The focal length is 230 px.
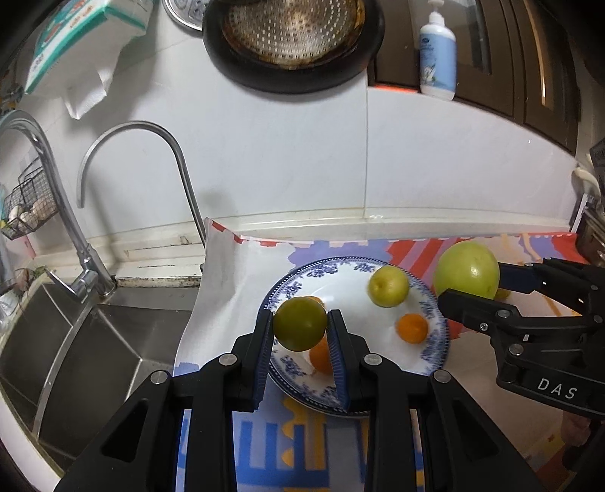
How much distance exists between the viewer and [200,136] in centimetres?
28.0

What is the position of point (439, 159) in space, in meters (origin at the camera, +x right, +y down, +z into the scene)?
(0.220, -0.154, 0.294)

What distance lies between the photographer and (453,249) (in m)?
0.13

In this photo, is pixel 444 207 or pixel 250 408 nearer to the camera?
pixel 250 408

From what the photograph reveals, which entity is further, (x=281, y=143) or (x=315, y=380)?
(x=281, y=143)

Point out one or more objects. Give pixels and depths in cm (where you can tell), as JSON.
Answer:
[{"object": "yellow-green fruit", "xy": [388, 286], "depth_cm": 24.5}, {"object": "strainer", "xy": [294, 42]}, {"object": "blue-and-white plate", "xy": [434, 337], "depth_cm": 21.5}, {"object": "steel sink", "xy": [76, 359]}, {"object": "small green fruit", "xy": [299, 323], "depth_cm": 11.0}, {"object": "large green fruit", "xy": [467, 270], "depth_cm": 11.2}]

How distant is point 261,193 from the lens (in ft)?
1.12

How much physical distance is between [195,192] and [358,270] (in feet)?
0.91

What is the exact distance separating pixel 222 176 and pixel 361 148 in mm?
208

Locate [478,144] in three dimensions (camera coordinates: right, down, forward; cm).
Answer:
(29.8, -18.8, 26.6)

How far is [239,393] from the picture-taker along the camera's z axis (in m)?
0.06

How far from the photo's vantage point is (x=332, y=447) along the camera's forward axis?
0.487 ft

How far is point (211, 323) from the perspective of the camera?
0.27m

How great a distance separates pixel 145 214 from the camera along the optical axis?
35.5 centimetres

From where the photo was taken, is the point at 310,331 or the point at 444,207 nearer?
the point at 310,331

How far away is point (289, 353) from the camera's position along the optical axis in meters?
0.22

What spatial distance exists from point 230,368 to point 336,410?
14.5cm

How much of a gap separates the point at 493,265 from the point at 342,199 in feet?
0.86
